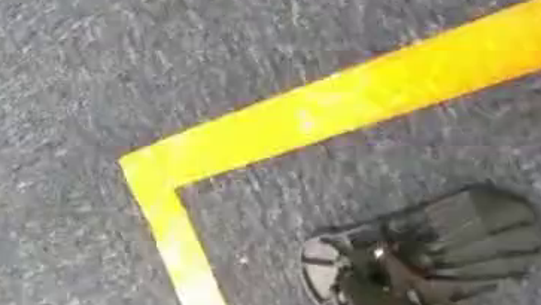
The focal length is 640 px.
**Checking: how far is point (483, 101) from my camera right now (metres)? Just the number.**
0.647

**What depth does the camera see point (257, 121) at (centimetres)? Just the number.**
72.0

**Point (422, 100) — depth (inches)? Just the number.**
26.1

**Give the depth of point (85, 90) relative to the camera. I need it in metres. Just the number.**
0.774

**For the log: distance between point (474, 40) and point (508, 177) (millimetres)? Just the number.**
136

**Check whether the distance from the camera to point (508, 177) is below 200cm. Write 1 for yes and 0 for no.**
1

